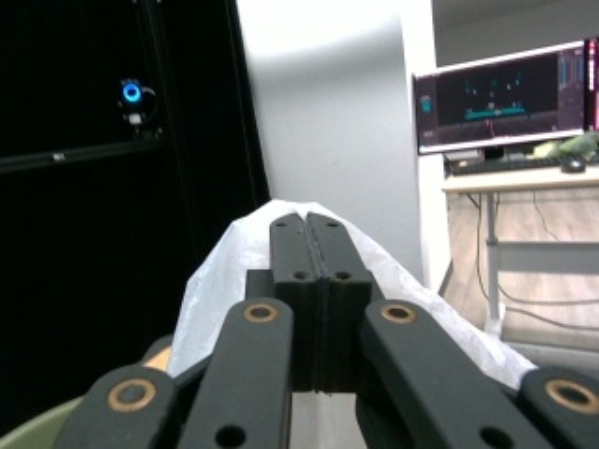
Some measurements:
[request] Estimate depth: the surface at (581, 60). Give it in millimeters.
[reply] Close to 1573 mm.
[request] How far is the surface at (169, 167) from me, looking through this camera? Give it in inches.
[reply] It's about 63.7 in away.
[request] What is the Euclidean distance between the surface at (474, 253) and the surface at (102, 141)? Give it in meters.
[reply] Approximately 2.350 m.
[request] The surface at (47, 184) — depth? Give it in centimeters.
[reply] Somewhere near 131.3 cm.
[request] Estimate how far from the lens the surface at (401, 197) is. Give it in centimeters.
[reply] I'd estimate 184.9 cm.
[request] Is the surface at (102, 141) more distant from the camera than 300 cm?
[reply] Nope
